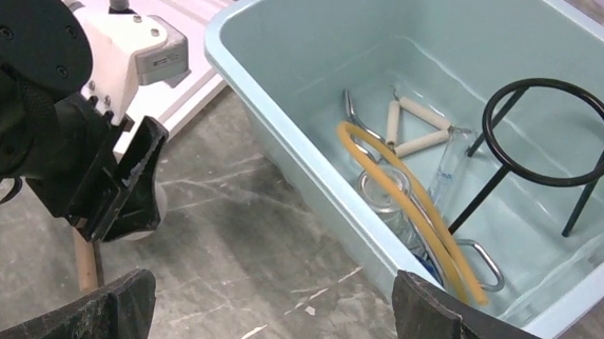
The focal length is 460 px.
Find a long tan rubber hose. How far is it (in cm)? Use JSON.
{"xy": [454, 264], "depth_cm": 31.8}
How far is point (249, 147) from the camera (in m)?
0.446
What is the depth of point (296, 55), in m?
0.382
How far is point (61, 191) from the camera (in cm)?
31.5
